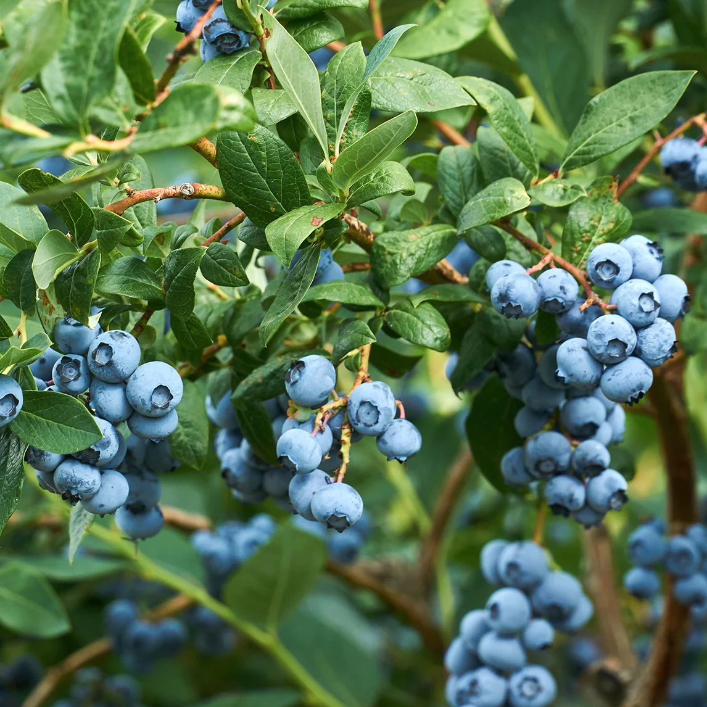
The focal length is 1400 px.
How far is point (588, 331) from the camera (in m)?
0.435
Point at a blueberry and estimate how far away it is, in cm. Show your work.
Pixel: (155, 388)
Endpoints: (135, 409), (174, 369)
Span in the image = √((174 - 135)² + (409 - 369)²) = 56 px
Physical span ≈ 1.7 cm
Distance = focal length × physical span / span in the image = 1400 × 1.7 / 56 = 42.5 cm
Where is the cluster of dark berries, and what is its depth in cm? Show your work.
Pixel: (110, 408)
Endpoints: (97, 327), (127, 535)
Span in the image = √((127 - 97)² + (535 - 327)²) = 210 px
Physical span ≈ 6.2 cm
Distance = focal length × physical span / span in the image = 1400 × 6.2 / 210 = 41.3 cm
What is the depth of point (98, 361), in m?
0.410
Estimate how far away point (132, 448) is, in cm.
47.1
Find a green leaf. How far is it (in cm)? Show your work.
Pixel: (297, 76)
Endpoints: (267, 13), (327, 153)
Span in the image = √((327 - 267)² + (153 - 13)²) = 152 px
Physical span ≈ 4.5 cm
Distance = focal length × physical span / span in the image = 1400 × 4.5 / 152 = 41.4 cm
